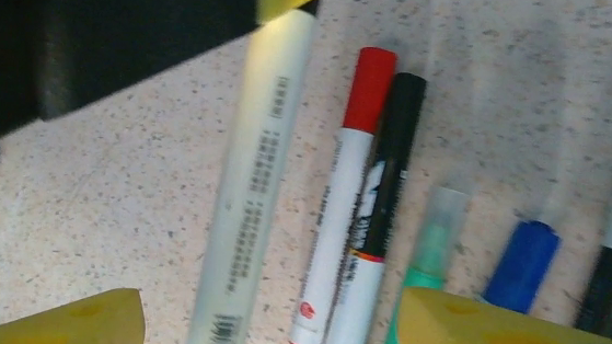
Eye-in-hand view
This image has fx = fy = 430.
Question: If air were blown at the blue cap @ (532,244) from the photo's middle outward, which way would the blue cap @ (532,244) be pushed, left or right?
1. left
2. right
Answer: 2. right

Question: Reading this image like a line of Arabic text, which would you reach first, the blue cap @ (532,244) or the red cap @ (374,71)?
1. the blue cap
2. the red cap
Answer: 1. the blue cap

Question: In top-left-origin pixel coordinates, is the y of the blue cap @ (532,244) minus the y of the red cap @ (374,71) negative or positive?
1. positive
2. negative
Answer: 1. positive

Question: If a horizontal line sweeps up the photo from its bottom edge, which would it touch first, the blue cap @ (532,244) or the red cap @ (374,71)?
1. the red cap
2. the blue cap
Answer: 2. the blue cap

